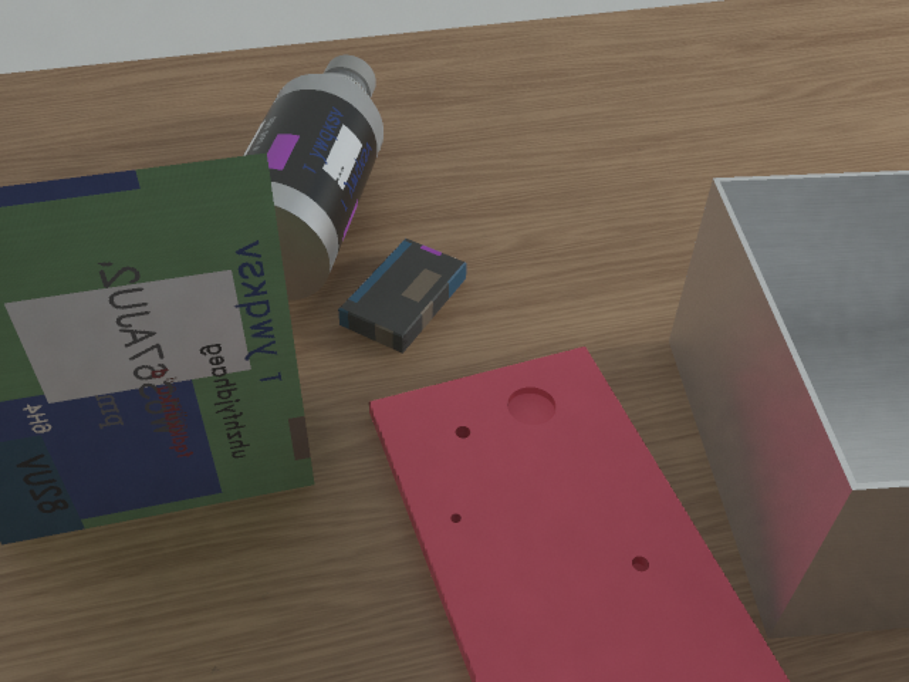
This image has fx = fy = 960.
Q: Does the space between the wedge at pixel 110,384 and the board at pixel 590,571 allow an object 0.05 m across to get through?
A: no
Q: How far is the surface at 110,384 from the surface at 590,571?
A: 0.19 m
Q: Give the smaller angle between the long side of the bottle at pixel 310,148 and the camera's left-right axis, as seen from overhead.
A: 79°
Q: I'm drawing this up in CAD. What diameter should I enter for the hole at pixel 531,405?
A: 0.02 m
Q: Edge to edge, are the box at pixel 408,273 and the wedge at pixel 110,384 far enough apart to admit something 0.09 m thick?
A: no
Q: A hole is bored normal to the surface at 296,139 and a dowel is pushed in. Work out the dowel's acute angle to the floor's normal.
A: 5°
